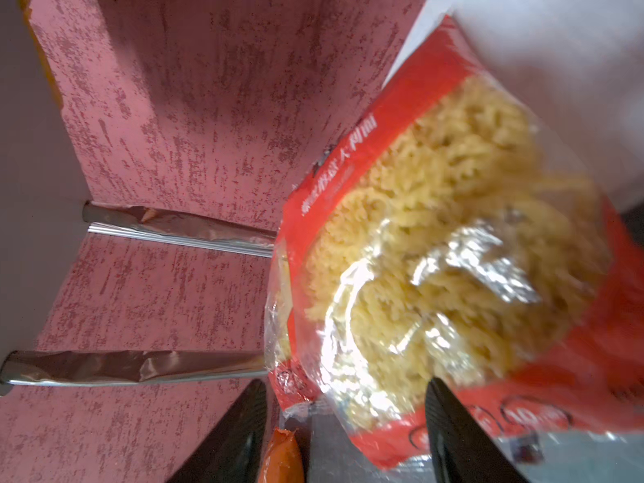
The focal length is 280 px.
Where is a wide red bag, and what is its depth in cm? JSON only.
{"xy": [470, 270], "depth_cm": 10.6}
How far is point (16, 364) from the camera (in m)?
0.234
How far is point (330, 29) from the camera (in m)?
0.304
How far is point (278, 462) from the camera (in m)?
0.459
